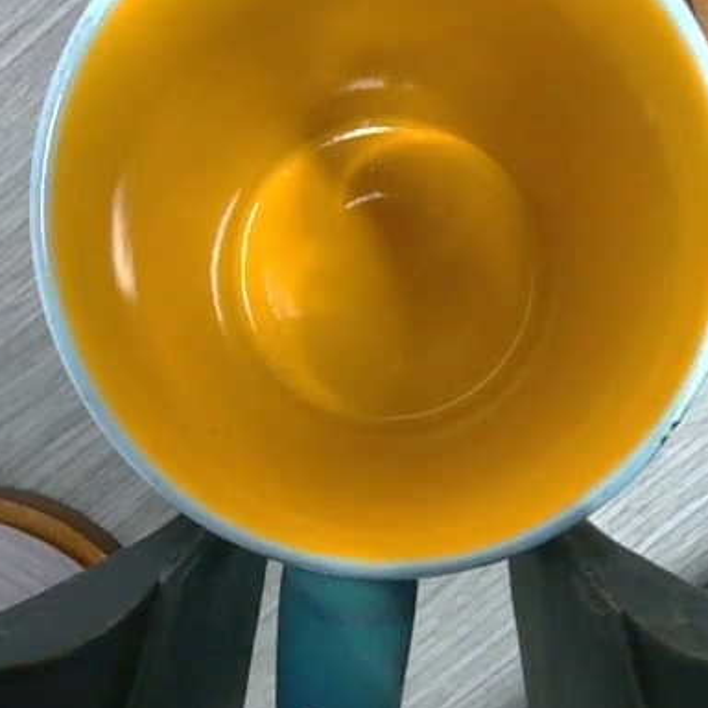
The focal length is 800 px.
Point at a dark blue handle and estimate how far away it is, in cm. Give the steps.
Location: (347, 664)
Opposite edges: (276, 662), (404, 677)
Apparent size = √((404 − 276)² + (677 − 662)²) = 129 px
Real size ≈ 1.8 cm
Depth = focal length × real size / apparent size = 800 × 1.8 / 129 = 11.2 cm
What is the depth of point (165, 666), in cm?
9.1
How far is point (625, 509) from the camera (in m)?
0.221
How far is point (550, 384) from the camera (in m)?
0.116
